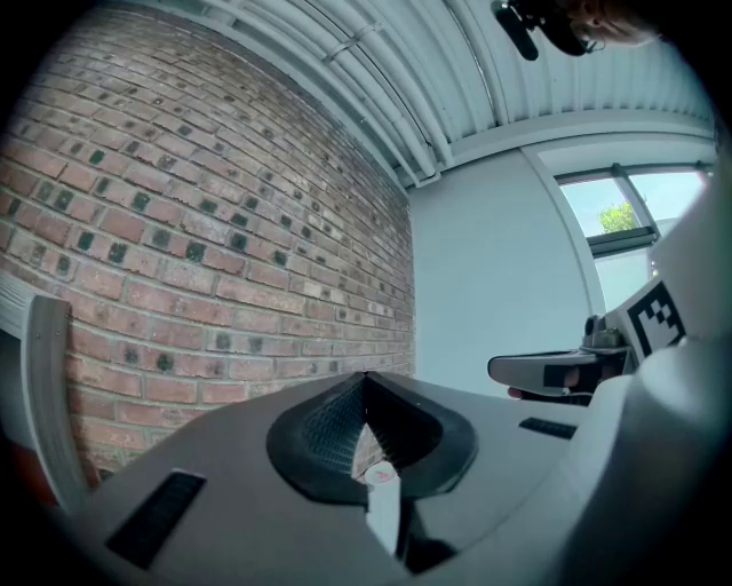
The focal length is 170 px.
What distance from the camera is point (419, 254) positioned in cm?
122.5

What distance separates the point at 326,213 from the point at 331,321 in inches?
15.35

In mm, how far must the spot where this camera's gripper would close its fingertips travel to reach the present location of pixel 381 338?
680

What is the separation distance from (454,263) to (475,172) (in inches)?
32.32

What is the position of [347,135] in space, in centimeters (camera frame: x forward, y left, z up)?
(78.9, 11.0, 89.9)

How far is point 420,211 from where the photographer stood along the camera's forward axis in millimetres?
1307

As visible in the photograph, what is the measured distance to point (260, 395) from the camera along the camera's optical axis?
0.34m

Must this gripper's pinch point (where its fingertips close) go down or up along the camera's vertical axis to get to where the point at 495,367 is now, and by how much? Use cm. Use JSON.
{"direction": "down", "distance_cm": 2.4}

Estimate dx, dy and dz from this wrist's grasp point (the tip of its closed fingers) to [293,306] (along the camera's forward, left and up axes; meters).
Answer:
(0.341, 0.208, 0.014)

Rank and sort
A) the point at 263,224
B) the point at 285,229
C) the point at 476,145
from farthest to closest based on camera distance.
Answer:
the point at 476,145 → the point at 285,229 → the point at 263,224

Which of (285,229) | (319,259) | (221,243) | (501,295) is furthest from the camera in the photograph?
(501,295)

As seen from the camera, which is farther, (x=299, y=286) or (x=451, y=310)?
(x=451, y=310)

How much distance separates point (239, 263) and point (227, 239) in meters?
0.06

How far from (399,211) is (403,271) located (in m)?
0.48

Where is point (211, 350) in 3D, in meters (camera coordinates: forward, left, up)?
(0.276, 0.322, -0.122)

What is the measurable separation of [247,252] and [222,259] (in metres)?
0.06

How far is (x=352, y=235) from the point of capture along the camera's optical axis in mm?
706

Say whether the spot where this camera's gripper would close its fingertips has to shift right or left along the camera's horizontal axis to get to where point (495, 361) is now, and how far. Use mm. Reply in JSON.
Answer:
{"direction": "right", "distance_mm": 123}

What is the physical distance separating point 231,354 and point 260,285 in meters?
0.17

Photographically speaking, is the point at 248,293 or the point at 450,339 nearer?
the point at 248,293

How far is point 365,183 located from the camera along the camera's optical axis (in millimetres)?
852

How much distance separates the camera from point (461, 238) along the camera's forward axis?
105.6 centimetres

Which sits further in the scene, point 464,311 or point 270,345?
point 464,311

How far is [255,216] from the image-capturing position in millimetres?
387

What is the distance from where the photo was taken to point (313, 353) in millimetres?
482

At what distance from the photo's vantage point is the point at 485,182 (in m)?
1.01

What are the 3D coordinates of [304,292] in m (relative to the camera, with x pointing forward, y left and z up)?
(0.488, 0.180, -0.001)
